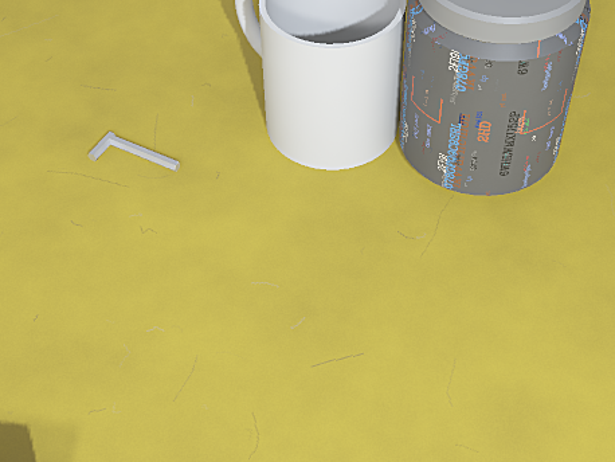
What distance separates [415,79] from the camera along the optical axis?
0.502 meters

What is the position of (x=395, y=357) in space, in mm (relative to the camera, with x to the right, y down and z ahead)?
(40, 57, 476)

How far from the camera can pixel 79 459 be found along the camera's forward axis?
0.446m

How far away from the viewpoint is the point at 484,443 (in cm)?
44.8

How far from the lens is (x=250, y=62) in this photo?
608 millimetres

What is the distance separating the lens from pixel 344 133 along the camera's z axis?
1.745 ft

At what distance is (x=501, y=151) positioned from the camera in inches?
19.90

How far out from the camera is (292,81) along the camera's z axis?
20.16 inches

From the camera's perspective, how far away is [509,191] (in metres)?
0.530

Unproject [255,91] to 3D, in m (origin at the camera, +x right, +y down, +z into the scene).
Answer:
(-0.029, -0.079, 0.591)

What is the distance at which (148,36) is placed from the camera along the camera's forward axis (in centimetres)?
62.4

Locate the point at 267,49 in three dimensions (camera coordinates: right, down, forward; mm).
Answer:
(-19, -90, 513)
